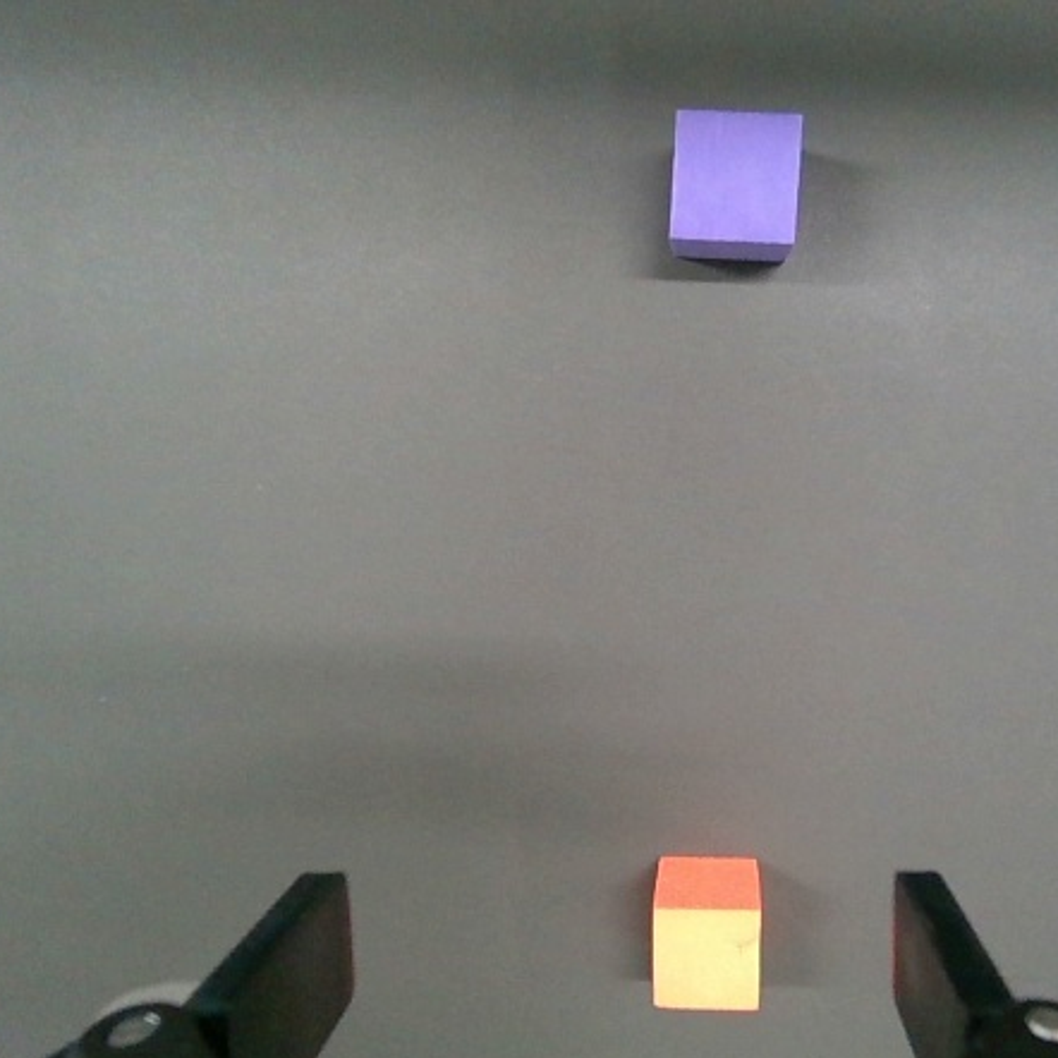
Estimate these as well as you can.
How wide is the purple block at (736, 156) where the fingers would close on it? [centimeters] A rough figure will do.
6 centimeters
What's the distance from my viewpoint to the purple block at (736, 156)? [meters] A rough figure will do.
0.44 meters
